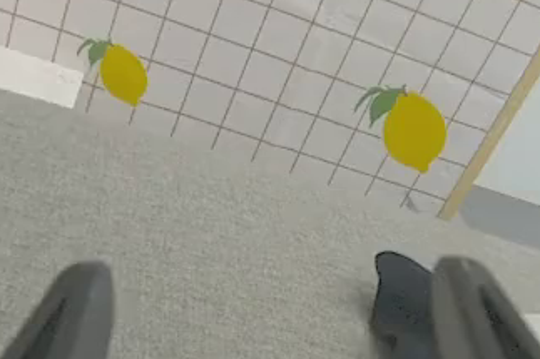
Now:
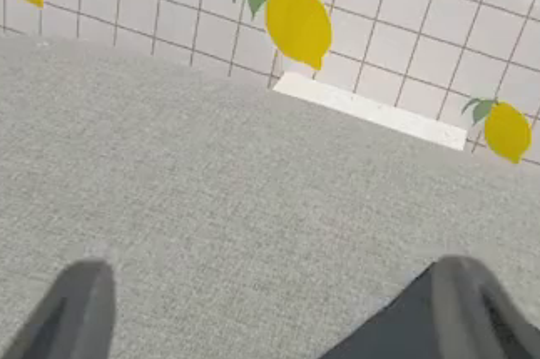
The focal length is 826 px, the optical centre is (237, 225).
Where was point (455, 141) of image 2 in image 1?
[72, 85]
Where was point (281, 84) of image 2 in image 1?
out of view
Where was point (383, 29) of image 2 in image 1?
out of view
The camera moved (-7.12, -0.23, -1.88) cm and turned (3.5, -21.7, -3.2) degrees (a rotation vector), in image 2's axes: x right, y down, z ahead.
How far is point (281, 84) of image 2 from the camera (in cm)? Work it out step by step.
Same point in image 1: out of view, so can't triangulate
Depth ≈ 95.7 cm
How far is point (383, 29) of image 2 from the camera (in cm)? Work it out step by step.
Same point in image 1: out of view, so can't triangulate
Depth ≈ 89.6 cm
